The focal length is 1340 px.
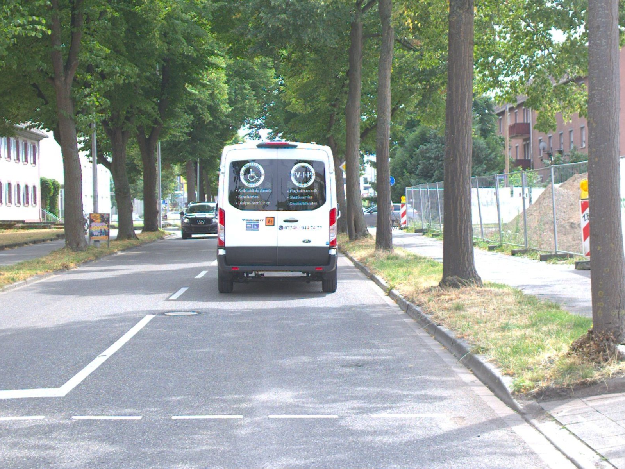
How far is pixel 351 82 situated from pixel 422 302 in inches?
1412

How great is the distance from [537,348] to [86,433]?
4.38m

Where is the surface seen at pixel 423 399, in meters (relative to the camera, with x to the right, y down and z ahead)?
(0.88, 1.29, 10.55)

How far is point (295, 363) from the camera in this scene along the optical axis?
13.0 meters

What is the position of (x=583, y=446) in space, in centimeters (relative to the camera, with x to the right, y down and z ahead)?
(168, 131, 832)

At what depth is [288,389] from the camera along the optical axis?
440 inches

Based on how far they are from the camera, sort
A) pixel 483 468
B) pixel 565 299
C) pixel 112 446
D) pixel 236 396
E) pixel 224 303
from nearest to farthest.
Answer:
pixel 483 468, pixel 112 446, pixel 236 396, pixel 565 299, pixel 224 303

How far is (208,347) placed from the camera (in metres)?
14.4

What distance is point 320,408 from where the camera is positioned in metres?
10.0

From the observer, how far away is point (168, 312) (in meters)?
18.7

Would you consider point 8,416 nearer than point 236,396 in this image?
Yes

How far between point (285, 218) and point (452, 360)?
8.35 metres

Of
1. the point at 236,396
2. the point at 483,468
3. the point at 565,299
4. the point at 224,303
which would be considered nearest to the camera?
the point at 483,468

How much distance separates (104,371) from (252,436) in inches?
146

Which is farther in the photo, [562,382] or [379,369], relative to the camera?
[379,369]

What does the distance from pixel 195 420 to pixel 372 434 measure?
4.42ft

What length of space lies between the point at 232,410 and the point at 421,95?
1783 inches

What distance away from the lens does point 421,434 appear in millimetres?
8996

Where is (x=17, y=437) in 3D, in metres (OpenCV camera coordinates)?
(-1.99, 1.36, 9.03)

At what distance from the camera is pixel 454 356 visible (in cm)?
1352

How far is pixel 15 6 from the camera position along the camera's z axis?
2678 cm

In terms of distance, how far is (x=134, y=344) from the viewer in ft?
48.2

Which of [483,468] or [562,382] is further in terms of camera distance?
[562,382]
